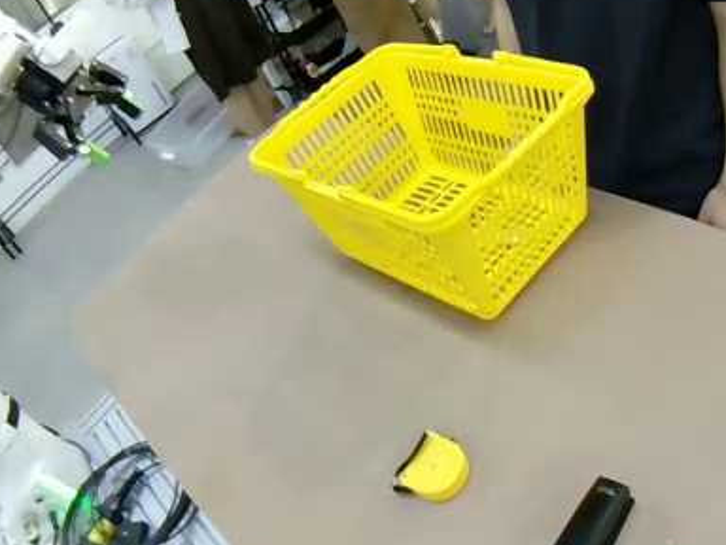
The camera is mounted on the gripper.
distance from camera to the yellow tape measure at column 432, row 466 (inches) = 23.8
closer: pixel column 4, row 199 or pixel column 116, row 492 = pixel column 116, row 492
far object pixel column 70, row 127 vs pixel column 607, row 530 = pixel column 70, row 127
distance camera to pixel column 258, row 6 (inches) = 119.3
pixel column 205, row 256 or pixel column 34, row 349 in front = pixel column 205, row 256
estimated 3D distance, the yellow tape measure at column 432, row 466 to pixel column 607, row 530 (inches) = 7.0
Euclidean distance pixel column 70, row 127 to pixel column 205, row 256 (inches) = 13.9
